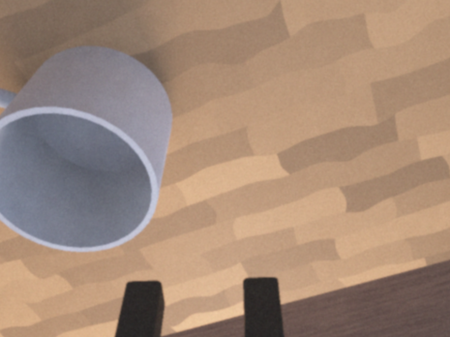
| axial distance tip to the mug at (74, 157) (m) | 0.168 |
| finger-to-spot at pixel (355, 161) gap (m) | 0.210 |
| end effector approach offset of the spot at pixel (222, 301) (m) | 0.169 |
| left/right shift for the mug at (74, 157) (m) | 0.093 to the left |
